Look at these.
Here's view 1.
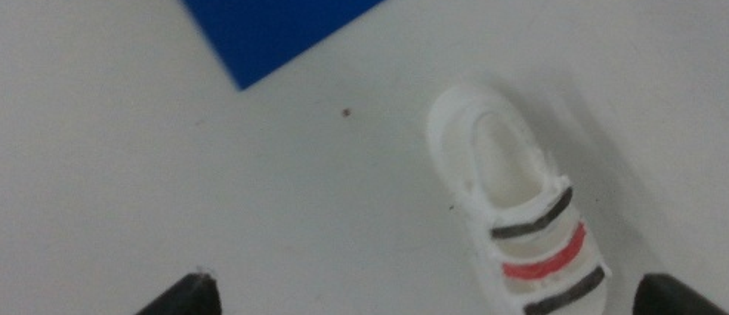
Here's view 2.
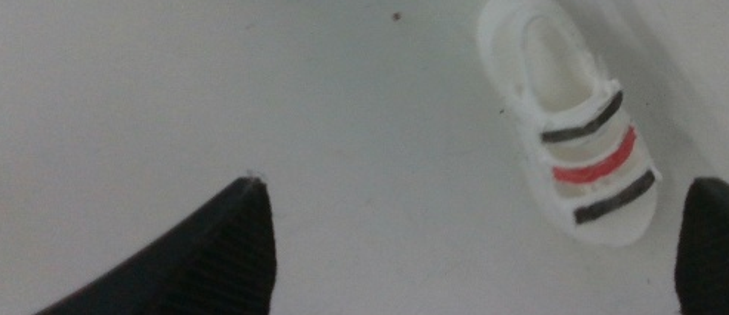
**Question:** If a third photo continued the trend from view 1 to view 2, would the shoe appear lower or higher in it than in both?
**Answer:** Higher

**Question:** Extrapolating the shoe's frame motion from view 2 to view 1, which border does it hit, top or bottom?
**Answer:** Bottom

